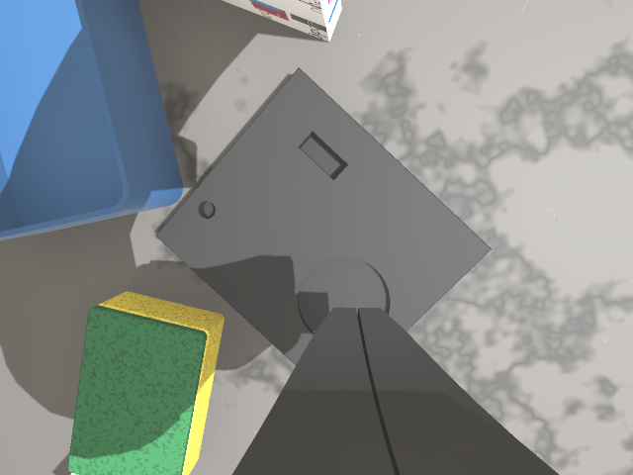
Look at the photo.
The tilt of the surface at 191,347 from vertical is 90°.
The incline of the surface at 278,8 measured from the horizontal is 90°.
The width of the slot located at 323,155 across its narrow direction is 1.1 centimetres.
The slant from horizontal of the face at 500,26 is 0°.
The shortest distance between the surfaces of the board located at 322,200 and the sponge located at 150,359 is 1.4 centimetres.
